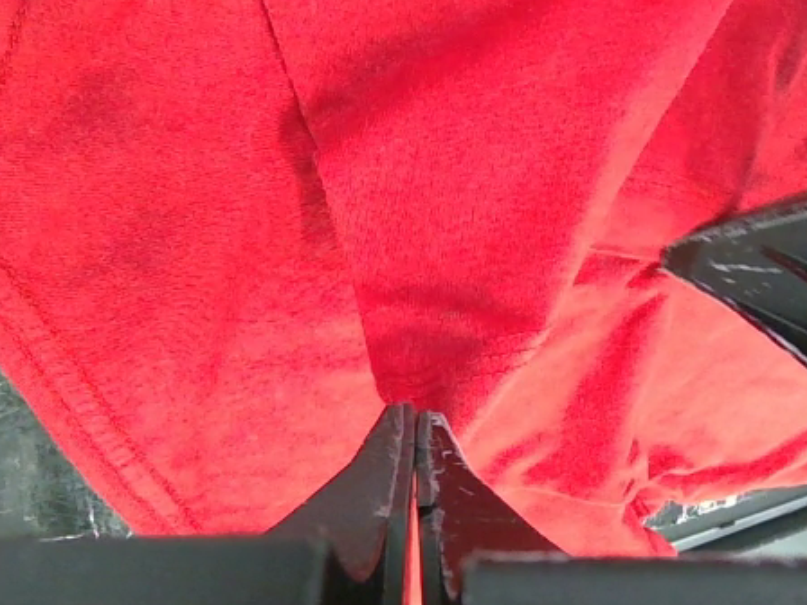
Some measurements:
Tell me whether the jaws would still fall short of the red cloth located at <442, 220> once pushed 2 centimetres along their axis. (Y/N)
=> Y
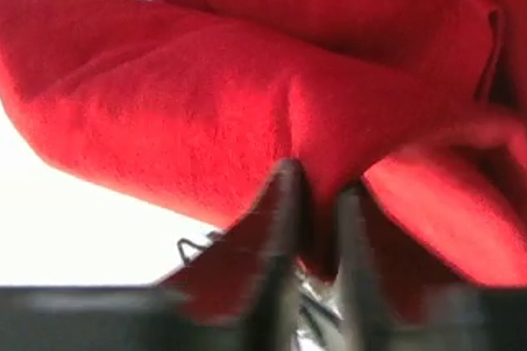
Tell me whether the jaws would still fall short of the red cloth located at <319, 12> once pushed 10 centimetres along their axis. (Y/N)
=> N
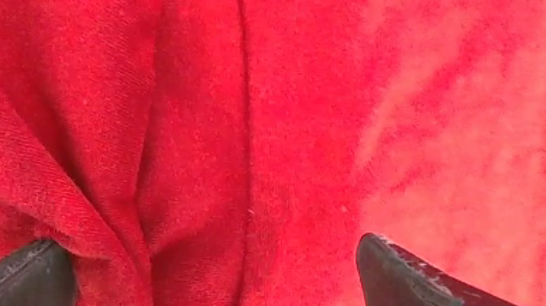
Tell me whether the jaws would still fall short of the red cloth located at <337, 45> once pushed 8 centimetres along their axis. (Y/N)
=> N
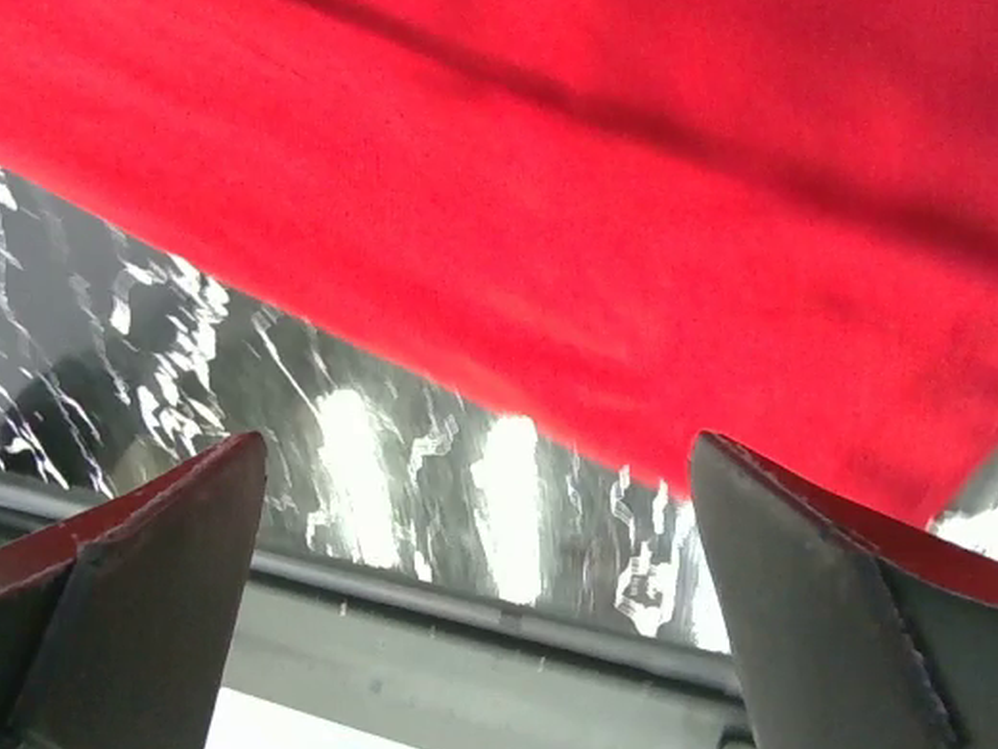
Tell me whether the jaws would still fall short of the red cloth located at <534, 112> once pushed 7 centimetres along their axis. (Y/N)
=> Y
